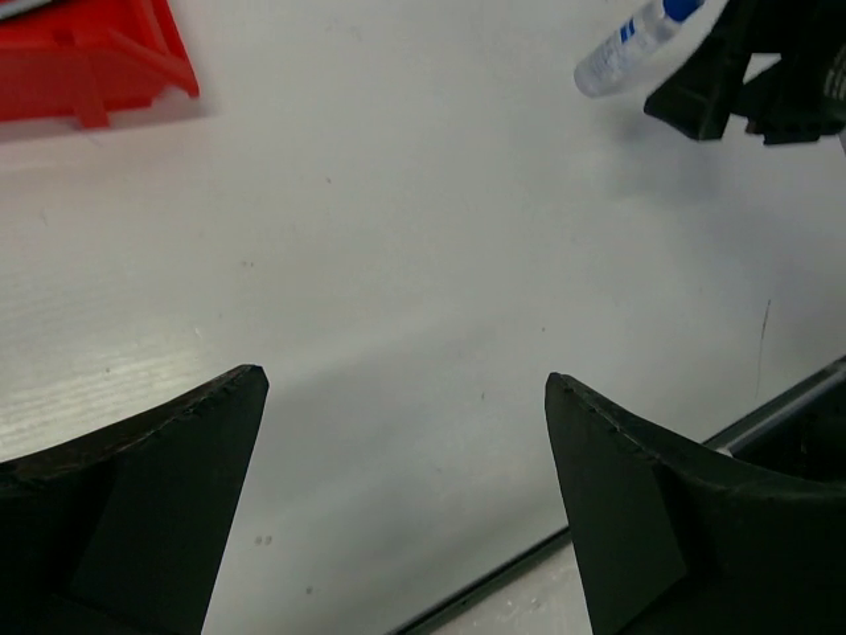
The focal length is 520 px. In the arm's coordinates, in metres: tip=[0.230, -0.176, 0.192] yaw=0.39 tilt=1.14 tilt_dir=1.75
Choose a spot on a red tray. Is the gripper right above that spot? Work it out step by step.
Red tray: pixel (83, 60)
Spot straight below the gripper: (293, 406)
Gap right in the picture: about -0.114 m
Gap up in the picture: about 0.149 m
Picture right, in the arm's axes = (cos(yaw), sin(yaw)) = (cos(0.39), sin(0.39)) = (0.925, 0.380)
Picture up, in the arm's axes = (-sin(yaw), cos(yaw)) = (-0.380, 0.925)
Move = gap right * picture right + gap up * picture up = -0.114 * (0.925, 0.380) + 0.149 * (-0.380, 0.925) = (-0.162, 0.095) m
Target = tip + move = (0.230, -0.176) + (-0.162, 0.095) = (0.068, -0.081) m
Length of the move = sqrt((-0.162)^2 + 0.095^2) = 0.188 m
Lined up (within 0.02 m)? 0.188 >= 0.02, so no
